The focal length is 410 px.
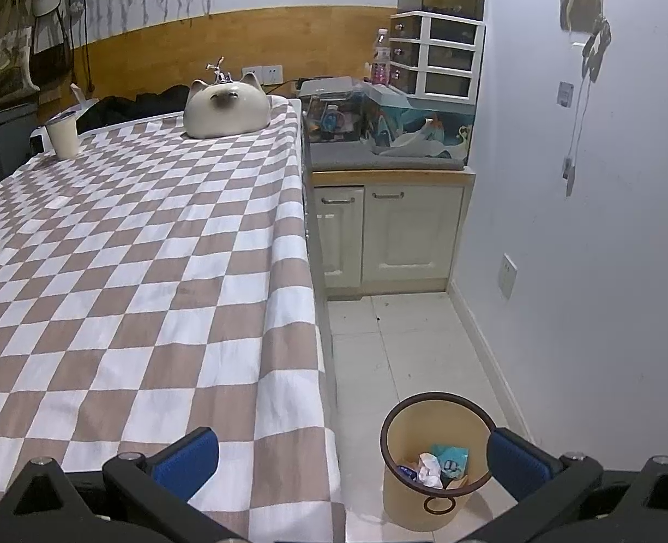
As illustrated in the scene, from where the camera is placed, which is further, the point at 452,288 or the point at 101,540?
the point at 452,288

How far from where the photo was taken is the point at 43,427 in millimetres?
191

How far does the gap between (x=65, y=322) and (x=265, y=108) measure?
608 millimetres

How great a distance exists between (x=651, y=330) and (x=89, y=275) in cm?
80.3

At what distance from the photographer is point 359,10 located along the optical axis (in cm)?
147.0

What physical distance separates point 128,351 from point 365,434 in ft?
2.953

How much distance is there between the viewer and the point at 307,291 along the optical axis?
11.42 inches

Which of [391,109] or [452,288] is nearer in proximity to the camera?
[391,109]

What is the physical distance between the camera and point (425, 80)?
3.770 ft

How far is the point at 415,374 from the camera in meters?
1.213

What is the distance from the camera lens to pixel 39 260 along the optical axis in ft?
1.227

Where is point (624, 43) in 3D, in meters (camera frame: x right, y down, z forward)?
(0.516, -0.452, 0.522)

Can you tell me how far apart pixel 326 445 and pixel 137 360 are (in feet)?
0.467

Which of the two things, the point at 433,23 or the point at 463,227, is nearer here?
the point at 433,23

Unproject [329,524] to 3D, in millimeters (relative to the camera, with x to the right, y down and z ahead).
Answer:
(-3, 109, 152)

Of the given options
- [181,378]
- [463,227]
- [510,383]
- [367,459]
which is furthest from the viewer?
[463,227]

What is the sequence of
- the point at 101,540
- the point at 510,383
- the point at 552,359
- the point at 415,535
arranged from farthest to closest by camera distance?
the point at 510,383, the point at 552,359, the point at 415,535, the point at 101,540

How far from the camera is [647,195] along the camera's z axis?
0.542m

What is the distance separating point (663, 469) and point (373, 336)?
4.296 feet

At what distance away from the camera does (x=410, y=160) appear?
50.80 inches

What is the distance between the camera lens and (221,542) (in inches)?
2.24

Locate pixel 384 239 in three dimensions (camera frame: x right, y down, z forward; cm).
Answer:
(17.5, -11.2, 141.5)

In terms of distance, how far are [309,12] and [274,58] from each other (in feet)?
0.824
